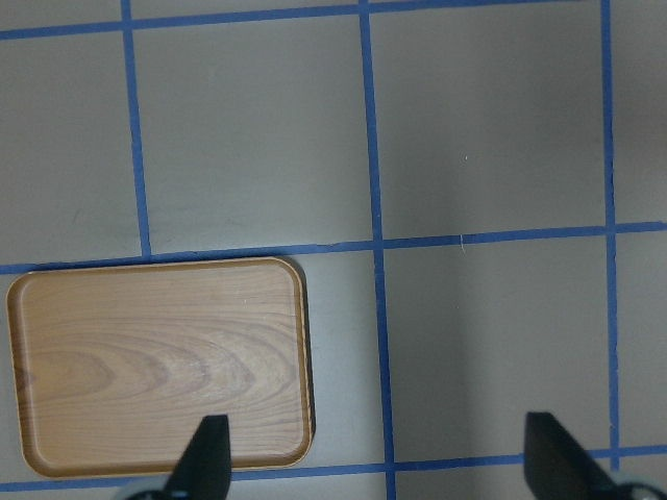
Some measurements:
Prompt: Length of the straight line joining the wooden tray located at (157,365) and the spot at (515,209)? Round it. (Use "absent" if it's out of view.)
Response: 41 cm

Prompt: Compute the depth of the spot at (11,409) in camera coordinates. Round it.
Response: 52 cm

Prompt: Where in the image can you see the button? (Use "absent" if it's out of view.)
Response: absent

